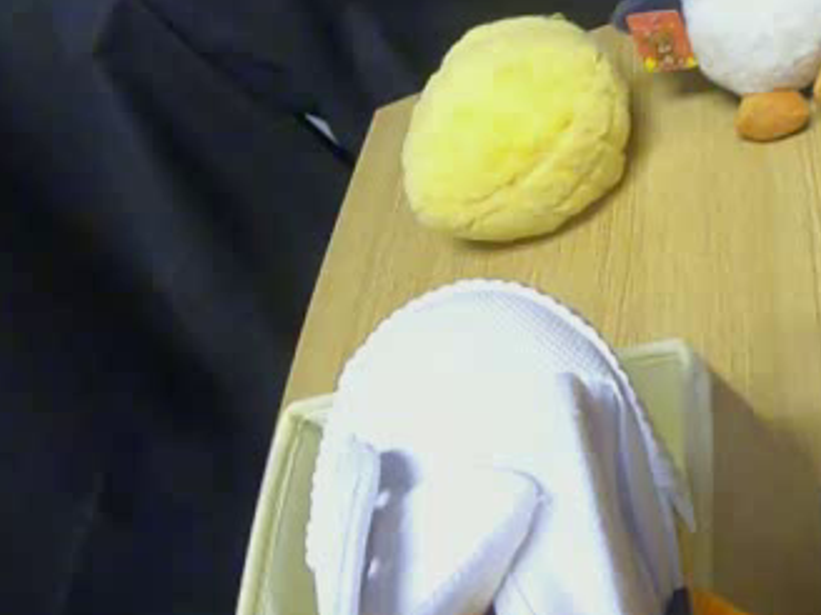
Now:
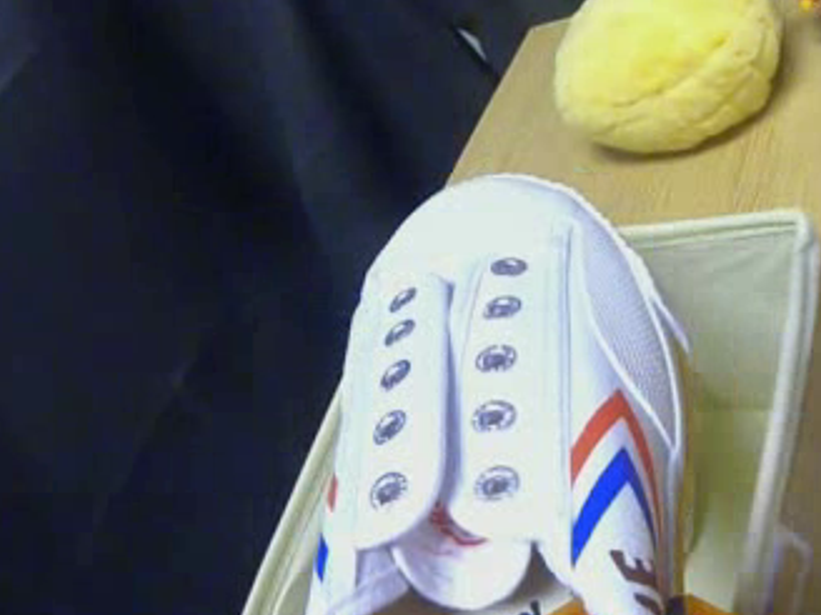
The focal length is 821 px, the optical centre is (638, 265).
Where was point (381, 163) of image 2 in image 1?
[243, 261]
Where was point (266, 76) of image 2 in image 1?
[116, 183]
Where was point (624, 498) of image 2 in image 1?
moved
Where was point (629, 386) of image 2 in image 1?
moved
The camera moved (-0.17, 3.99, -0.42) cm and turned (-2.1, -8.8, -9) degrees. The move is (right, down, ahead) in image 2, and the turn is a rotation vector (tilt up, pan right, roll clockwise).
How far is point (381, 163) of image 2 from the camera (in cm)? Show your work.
Match in image 1: (243, 261)
Lens distortion: too large to triangulate
Estimated depth ≈ 107.0 cm
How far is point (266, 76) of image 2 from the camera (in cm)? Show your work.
Match in image 1: (116, 183)
Lens distortion: too large to triangulate
Estimated depth ≈ 92.4 cm
